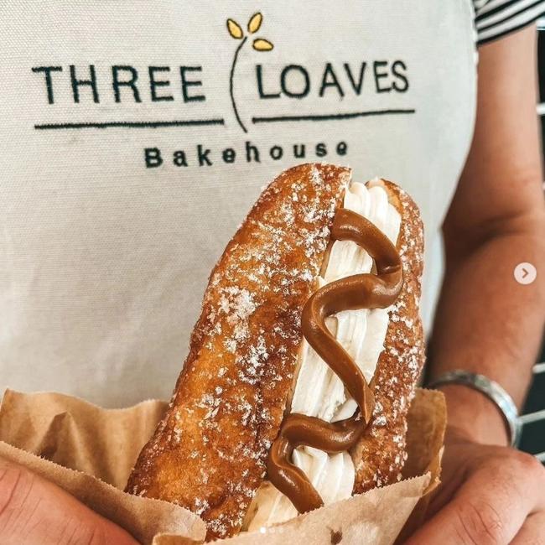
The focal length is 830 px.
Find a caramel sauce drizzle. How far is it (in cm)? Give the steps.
Pixel: (337, 359)
Opposite edges: (299, 512), (372, 225)
Size in pixels = sqrt((372 - 299)^2 + (512 - 225)^2) = 296 px
True size: about 10.4 cm
Distance = focal length * true size / size in pixels = 830 * 10.4 / 296 = 29.2 cm
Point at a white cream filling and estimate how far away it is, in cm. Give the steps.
Pixel: (323, 379)
Opposite edges: (295, 515), (381, 185)
Size in pixels = sqrt((381 - 295)^2 + (515 - 185)^2) = 341 px
True size: about 12.4 cm
Distance = focal length * true size / size in pixels = 830 * 12.4 / 341 = 30.2 cm
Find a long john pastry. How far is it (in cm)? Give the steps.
Pixel: (298, 358)
Opposite edges: (217, 537), (376, 179)
Size in pixels = sqrt((376 - 217)^2 + (537 - 179)^2) = 392 px
True size: about 14.1 cm
Distance = focal length * true size / size in pixels = 830 * 14.1 / 392 = 29.9 cm
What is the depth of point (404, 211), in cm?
32.7
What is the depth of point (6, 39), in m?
0.339
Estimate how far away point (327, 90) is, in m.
0.395
